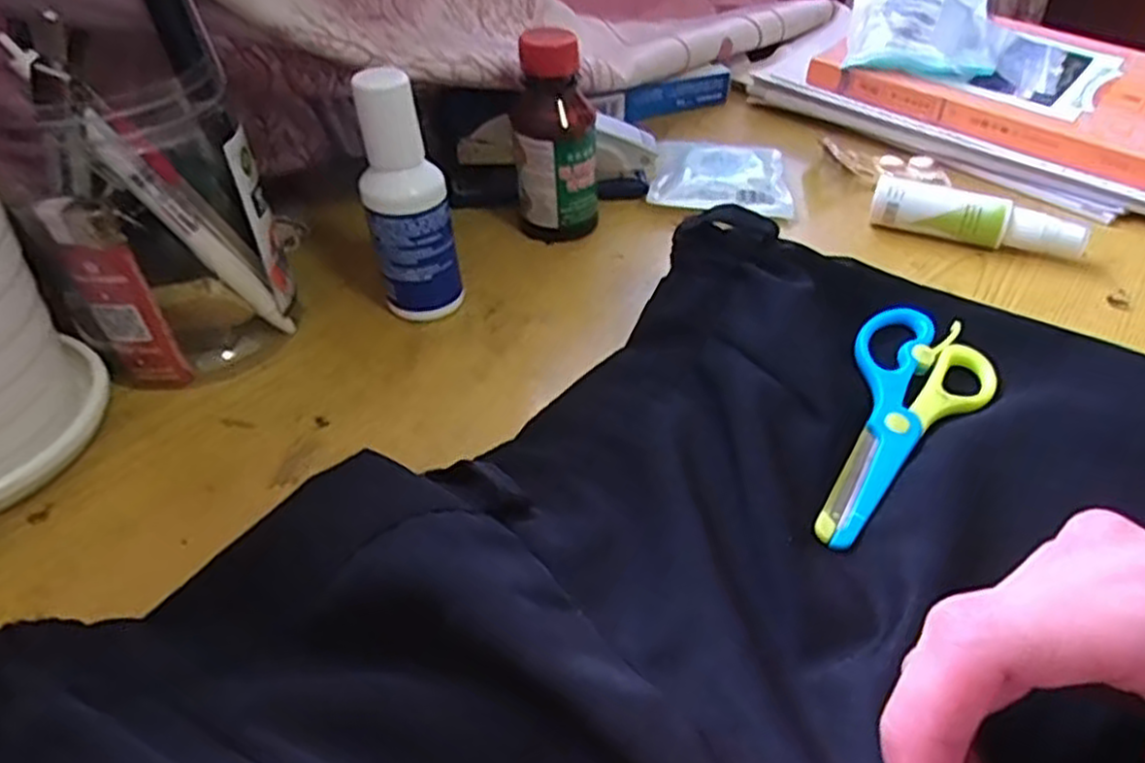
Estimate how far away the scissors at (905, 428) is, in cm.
30.4
